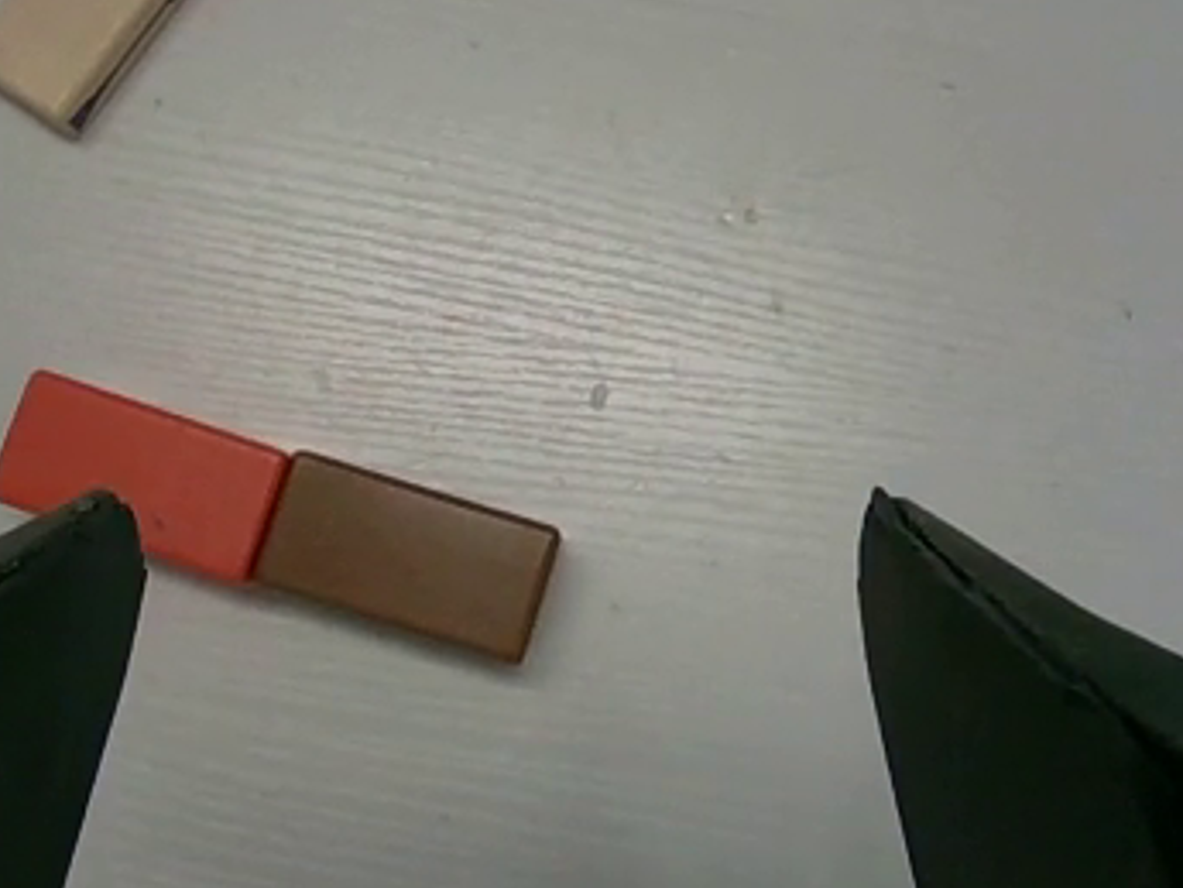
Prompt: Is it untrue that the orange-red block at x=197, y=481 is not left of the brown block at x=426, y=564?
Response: yes

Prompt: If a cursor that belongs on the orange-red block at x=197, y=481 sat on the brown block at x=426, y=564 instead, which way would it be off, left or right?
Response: right

